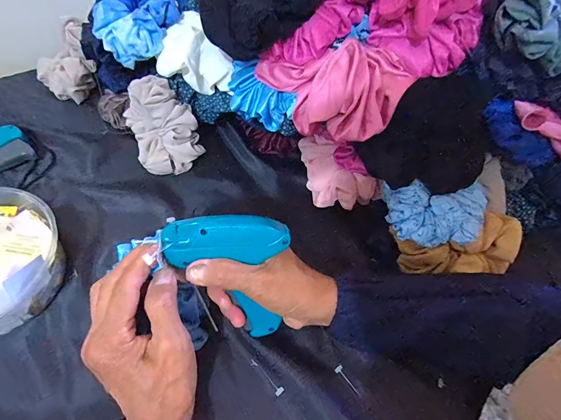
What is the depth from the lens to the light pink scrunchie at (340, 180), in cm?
37.8
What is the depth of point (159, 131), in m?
0.373
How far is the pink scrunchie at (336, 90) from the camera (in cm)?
29.3
